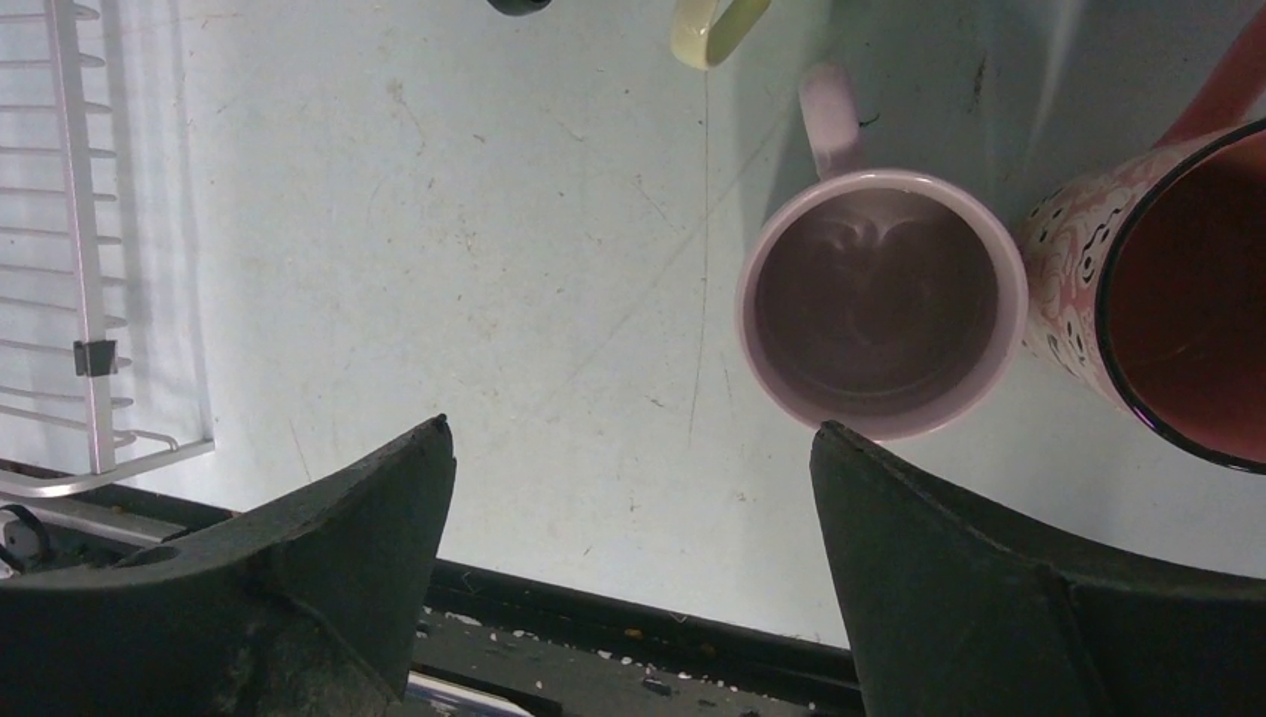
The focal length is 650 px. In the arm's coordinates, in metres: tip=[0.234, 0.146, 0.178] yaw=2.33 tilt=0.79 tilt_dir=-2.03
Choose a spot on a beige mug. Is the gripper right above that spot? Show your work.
Beige mug: pixel (709, 33)
Spot straight below the gripper: (748, 340)
Offset right in the picture ~ -0.004 m
Offset up in the picture ~ 0.114 m
Picture right, in the arm's axes = (cos(yaw), sin(yaw)) = (cos(2.33), sin(2.33)) = (-0.688, 0.725)
Picture up, in the arm's axes = (-sin(yaw), cos(yaw)) = (-0.725, -0.688)
Move = offset right * picture right + offset up * picture up = -0.004 * (-0.688, 0.725) + 0.114 * (-0.725, -0.688) = (-0.080, -0.081) m
Goal = tip + move = (0.234, 0.146) + (-0.080, -0.081) = (0.154, 0.065) m
Length of the move = sqrt((-0.080)**2 + (-0.081)**2) = 0.114 m
Lined up (within 0.02 m)? 0.114 >= 0.02, so no
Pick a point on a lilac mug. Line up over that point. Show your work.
Lilac mug: pixel (881, 280)
Spot straight below the gripper: (748, 340)
Offset right in the picture ~ 0.058 m
Offset up in the picture ~ 0.029 m
Picture right, in the arm's axes = (cos(yaw), sin(yaw)) = (cos(2.33), sin(2.33)) = (-0.688, 0.725)
Picture up, in the arm's axes = (-sin(yaw), cos(yaw)) = (-0.725, -0.688)
Move = offset right * picture right + offset up * picture up = 0.058 * (-0.688, 0.725) + 0.029 * (-0.725, -0.688) = (-0.061, 0.022) m
Goal = tip + move = (0.234, 0.146) + (-0.061, 0.022) = (0.173, 0.168) m
Length of the move = sqrt((-0.061)**2 + 0.022**2) = 0.065 m
Lined up before moving (within 0.02 m)? 0.065 >= 0.02, so no
